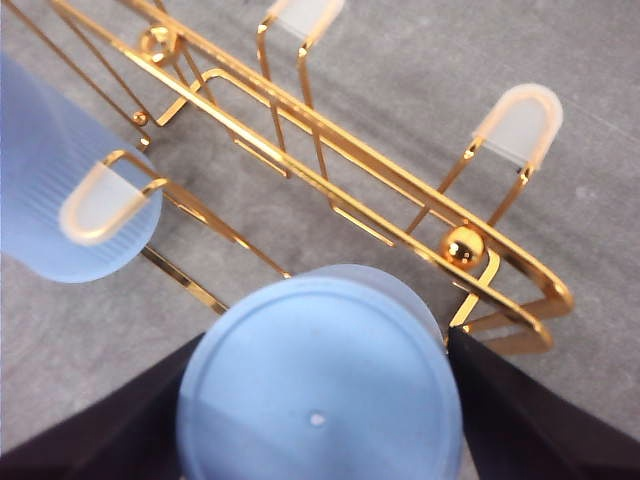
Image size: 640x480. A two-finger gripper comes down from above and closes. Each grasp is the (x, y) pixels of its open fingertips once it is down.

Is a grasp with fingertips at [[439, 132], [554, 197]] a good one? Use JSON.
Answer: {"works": true}

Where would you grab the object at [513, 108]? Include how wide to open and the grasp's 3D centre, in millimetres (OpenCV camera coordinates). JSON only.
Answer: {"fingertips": [[441, 136], [548, 202]], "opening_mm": 43, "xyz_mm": [58, -25, 161]}

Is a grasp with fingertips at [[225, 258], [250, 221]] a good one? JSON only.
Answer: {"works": true}

